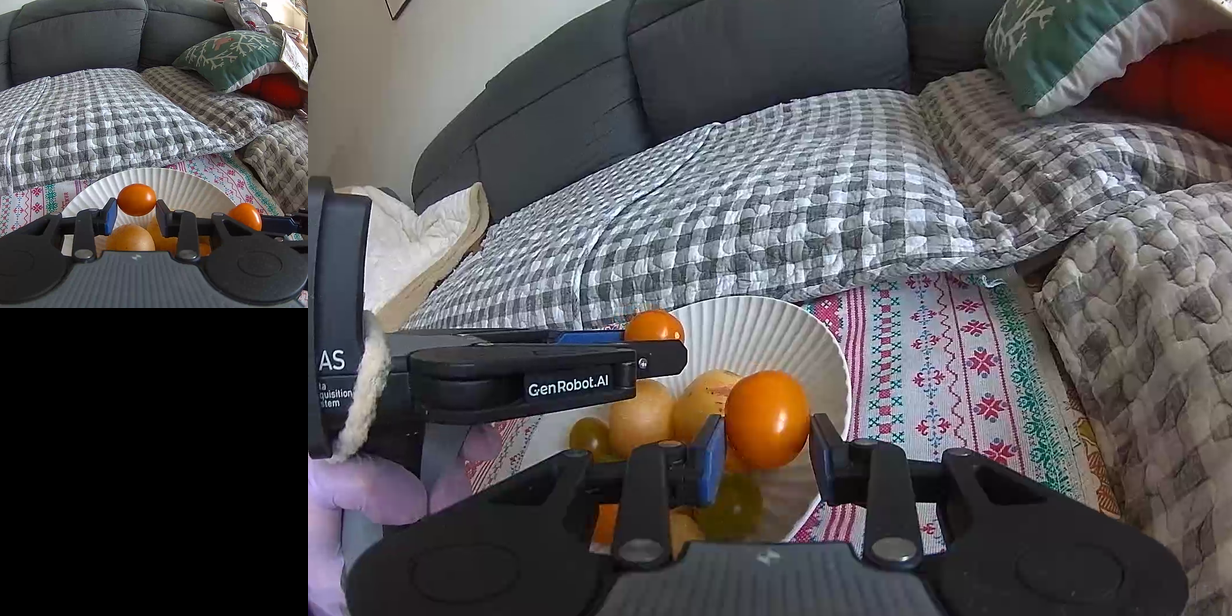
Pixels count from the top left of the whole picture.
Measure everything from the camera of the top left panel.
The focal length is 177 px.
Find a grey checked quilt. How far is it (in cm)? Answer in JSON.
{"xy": [84, 123], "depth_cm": 27.9}
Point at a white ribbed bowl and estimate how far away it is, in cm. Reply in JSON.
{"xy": [177, 182], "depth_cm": 21.4}
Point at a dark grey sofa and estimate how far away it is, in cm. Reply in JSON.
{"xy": [75, 40], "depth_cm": 52.7}
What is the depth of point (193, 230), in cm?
7.9
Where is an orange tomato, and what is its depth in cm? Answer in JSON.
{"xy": [136, 199], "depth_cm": 14.5}
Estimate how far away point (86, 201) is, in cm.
19.6
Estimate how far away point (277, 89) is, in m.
0.338
